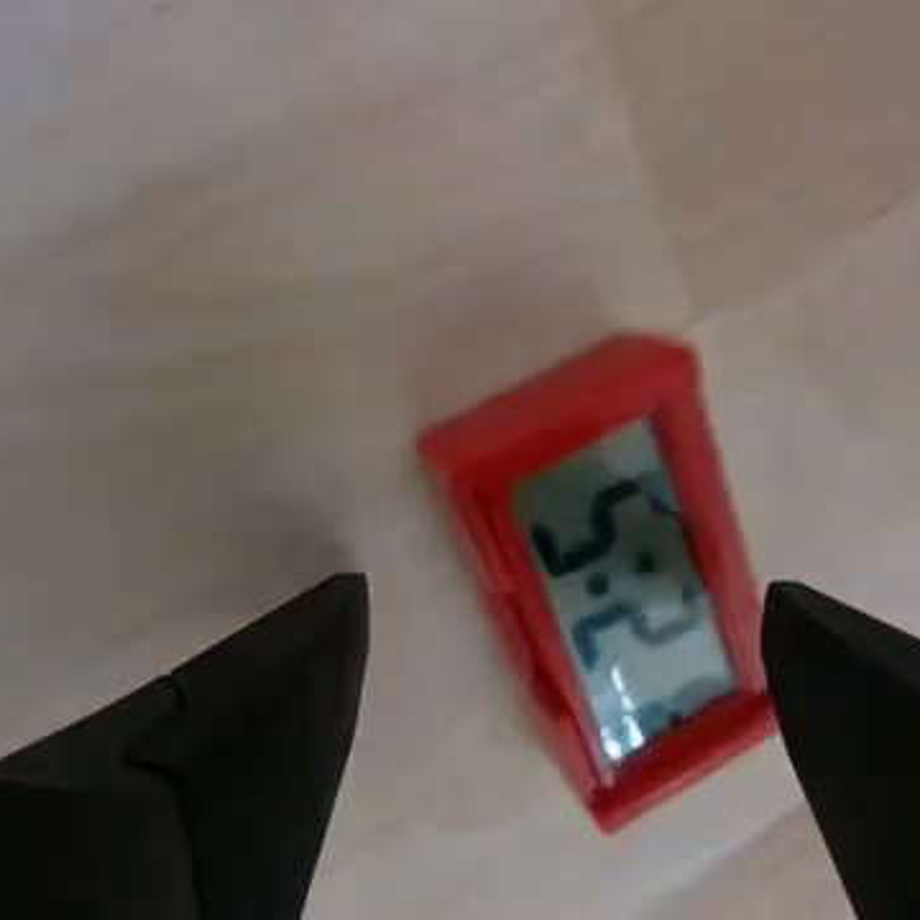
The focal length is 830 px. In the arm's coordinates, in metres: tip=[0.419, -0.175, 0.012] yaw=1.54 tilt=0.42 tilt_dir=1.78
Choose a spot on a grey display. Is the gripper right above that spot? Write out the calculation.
Grey display: at (612, 614)
Going straight down, the gripper lands at: (557, 609)
Error right in the image ≈ 0.009 m
Error up in the image ≈ -0.003 m
Image right, in the arm's axes = (cos(yaw), sin(yaw)) = (cos(1.54), sin(1.54)) = (0.031, 1.000)
Image up, in the arm's axes = (-sin(yaw), cos(yaw)) = (-1.000, 0.031)
Move = error right × image right + error up × image up = 0.009 × (0.031, 1.000) + (-0.003) × (-1.000, 0.031) = (0.003, 0.009) m
New position = tip + move = (0.419, -0.175) + (0.003, 0.009) = (0.422, -0.166) m
Length of the move = √(0.003² + 0.009²) = 0.009 m
Lined up (within 0.02 m)? 0.009 < 0.02, so yes
